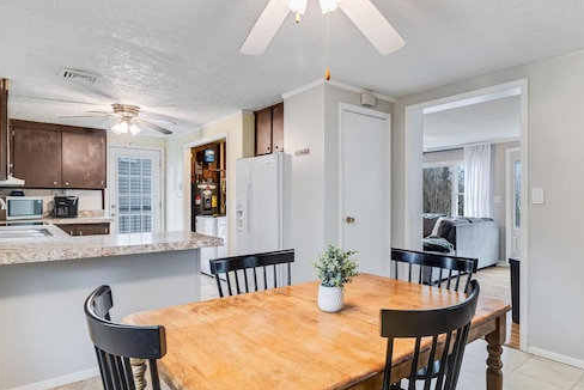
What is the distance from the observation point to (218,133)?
496cm

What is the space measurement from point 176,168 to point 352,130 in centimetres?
378

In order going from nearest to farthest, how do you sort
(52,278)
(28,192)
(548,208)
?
1. (52,278)
2. (548,208)
3. (28,192)

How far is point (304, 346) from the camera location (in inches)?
42.6

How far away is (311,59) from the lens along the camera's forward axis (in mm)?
2797

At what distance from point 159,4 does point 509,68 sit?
262 centimetres

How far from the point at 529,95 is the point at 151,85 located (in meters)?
3.30

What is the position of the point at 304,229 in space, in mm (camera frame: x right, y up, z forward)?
(132, -338, 3477)

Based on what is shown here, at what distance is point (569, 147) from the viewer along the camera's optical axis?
250cm

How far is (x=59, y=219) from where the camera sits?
522cm

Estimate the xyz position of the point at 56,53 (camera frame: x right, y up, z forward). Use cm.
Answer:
(-173, 105, 278)

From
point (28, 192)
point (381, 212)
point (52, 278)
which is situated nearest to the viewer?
point (52, 278)

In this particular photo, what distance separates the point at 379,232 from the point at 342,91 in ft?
4.81

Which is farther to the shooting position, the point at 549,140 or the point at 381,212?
the point at 381,212

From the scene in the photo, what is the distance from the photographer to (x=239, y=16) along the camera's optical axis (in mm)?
2151

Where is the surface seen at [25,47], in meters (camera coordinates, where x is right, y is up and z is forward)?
(-1.88, 1.04, 2.68)

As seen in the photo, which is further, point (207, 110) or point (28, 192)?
point (28, 192)

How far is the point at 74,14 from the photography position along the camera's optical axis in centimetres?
220

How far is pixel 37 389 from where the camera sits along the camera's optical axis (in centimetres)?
215

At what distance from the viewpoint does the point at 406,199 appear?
363 centimetres

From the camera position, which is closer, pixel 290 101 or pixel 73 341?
pixel 73 341

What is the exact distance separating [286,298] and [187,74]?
2361 mm

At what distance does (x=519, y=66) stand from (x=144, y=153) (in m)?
5.69
